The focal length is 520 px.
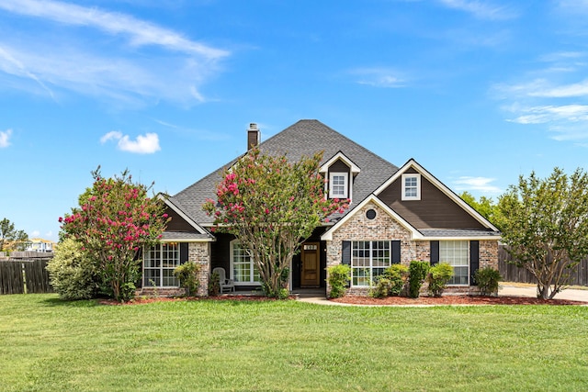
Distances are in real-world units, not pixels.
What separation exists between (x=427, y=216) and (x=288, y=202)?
6.33 meters

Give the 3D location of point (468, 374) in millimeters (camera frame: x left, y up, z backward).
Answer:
(-3085, -3158, -9195)

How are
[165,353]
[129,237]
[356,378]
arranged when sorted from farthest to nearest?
[129,237], [165,353], [356,378]

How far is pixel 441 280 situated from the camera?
798 inches

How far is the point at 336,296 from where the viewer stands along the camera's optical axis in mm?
20047

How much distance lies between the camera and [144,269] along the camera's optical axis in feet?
69.7

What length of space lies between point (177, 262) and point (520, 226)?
13640 mm

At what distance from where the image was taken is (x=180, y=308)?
1742cm

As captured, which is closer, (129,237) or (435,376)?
(435,376)

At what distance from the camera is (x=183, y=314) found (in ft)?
53.1

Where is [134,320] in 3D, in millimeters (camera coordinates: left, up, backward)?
(4634, -3633, -15086)

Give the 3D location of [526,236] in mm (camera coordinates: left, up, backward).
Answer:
(-8920, -1548, -19875)

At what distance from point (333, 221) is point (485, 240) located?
6.13 m

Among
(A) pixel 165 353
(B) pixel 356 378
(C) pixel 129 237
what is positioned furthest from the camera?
(C) pixel 129 237

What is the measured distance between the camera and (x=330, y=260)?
20531 millimetres

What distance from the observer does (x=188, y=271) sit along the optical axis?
20.5 meters

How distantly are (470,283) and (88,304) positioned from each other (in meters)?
14.8

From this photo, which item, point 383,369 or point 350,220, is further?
point 350,220

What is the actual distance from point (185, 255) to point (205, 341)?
31.0 feet

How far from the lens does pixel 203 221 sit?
22.5 metres

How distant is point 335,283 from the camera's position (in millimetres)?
19906

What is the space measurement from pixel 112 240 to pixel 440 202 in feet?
43.5

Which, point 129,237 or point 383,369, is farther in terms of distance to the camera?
point 129,237
